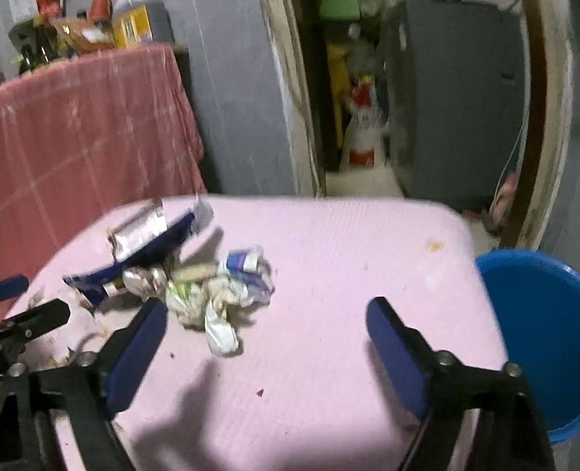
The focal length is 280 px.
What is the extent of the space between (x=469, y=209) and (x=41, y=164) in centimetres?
132.4

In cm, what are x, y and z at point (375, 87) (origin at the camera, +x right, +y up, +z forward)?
(49.0, 80.8, 130.6)

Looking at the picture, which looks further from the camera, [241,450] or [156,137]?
[156,137]

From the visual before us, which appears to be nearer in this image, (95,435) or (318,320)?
(95,435)

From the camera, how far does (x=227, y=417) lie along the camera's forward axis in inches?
4.41

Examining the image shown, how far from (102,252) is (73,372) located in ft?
0.798

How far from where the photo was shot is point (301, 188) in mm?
704

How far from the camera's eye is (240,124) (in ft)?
2.024

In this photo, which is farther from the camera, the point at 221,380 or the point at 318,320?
the point at 318,320

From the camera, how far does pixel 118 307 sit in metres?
0.187

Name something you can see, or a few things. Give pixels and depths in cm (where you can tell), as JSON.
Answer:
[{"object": "pink counter", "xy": [357, 257], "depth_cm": 20.0}, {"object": "trash", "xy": [193, 287], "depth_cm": 16.9}, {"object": "blue bin", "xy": [554, 328]}]

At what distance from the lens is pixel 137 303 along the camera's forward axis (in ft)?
0.629

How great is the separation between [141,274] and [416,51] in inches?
37.91

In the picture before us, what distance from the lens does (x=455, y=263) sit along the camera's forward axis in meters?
0.174

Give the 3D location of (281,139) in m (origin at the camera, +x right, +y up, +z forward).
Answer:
(-0.017, 0.228, 0.628)

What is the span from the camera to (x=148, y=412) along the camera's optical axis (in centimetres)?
10.8

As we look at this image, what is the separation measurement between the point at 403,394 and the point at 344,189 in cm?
131.4

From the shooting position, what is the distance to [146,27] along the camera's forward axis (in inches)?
16.21
